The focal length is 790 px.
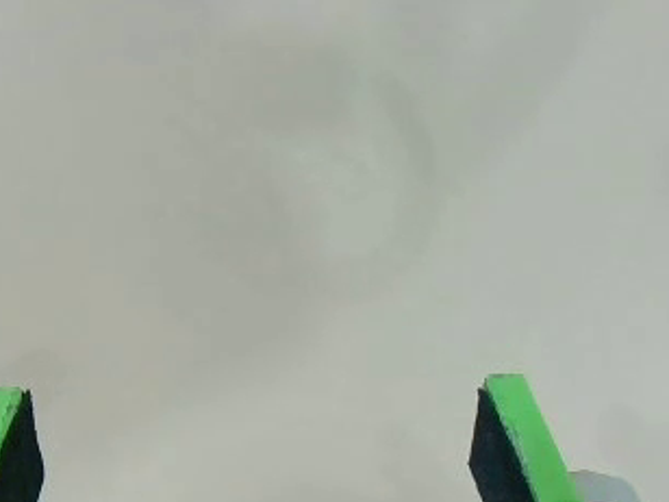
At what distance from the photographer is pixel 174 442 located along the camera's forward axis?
308mm

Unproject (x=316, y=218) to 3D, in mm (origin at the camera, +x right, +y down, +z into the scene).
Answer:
(-7, -12, 290)

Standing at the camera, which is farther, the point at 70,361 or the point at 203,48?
the point at 70,361

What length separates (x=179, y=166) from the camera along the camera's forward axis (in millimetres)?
283

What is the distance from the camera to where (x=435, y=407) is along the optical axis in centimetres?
31.0

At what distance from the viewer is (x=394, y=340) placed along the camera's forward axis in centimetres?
30.2

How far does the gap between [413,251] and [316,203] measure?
41 mm

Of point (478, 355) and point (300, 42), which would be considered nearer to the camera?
point (300, 42)

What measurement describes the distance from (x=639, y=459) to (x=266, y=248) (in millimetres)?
186

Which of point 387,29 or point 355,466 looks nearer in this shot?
point 387,29

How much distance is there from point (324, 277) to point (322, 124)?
57mm

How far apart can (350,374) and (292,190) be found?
76mm

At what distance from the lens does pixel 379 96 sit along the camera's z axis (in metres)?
0.281

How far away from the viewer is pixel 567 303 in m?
0.303

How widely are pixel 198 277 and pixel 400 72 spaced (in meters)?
0.106

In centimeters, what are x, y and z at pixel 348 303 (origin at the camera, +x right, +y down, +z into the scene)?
(0.5, 2.0, 29.8)

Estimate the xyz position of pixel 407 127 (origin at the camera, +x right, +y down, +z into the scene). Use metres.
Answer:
(0.027, -0.045, 0.284)

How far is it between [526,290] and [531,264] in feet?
0.034

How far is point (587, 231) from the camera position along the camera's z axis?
296mm

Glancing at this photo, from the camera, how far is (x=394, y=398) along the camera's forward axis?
30.8 centimetres

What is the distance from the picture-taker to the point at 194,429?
0.307 meters
